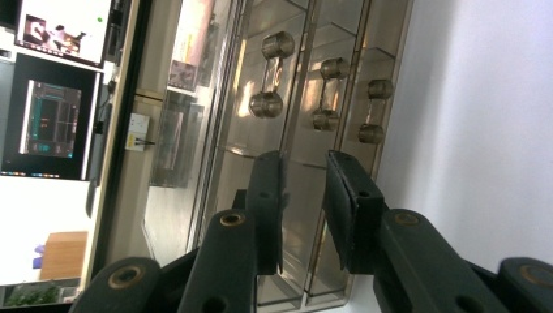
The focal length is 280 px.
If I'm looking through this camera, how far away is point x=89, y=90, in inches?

49.4

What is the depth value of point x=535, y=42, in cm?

12.0

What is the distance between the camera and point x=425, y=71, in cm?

15.6

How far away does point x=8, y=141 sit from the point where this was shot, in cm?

117.9

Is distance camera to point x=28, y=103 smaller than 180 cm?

Yes

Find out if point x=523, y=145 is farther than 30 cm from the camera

No

